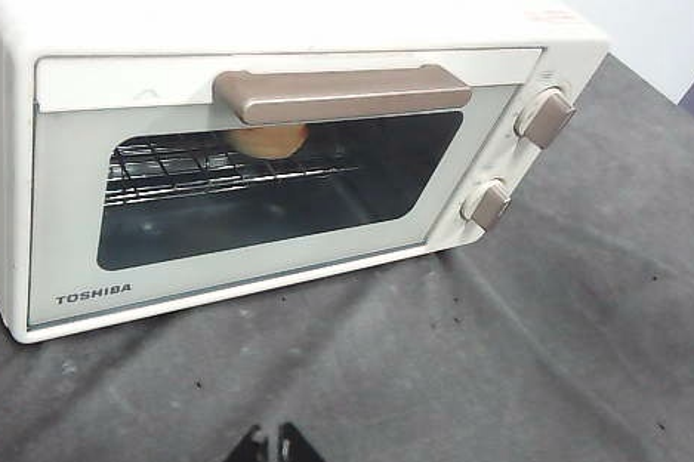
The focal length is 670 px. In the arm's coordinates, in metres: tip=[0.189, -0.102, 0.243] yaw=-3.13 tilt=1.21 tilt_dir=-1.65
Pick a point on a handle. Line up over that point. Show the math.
Handle: pixel (341, 94)
Going straight down, the gripper lands: below the image
Gap right in the image ~ 0.034 m
Gap up in the image ~ 0.195 m
Image right, in the arm's axes = (cos(yaw), sin(yaw)) = (cos(-3.13), sin(-3.13)) = (-1.000, -0.012)
Image up, in the arm's axes = (-sin(yaw), cos(yaw)) = (0.012, -1.000)
Move = gap right * image right + gap up * image up = 0.034 * (-1.000, -0.012) + 0.195 * (0.012, -1.000) = (-0.032, -0.195) m
New position = tip + move = (0.189, -0.102) + (-0.032, -0.195) = (0.157, -0.297) m
Length of the move = sqrt((-0.032)**2 + (-0.195)**2) = 0.198 m
Lined up to begin with (within 0.02 m)? 0.198 >= 0.02, so no
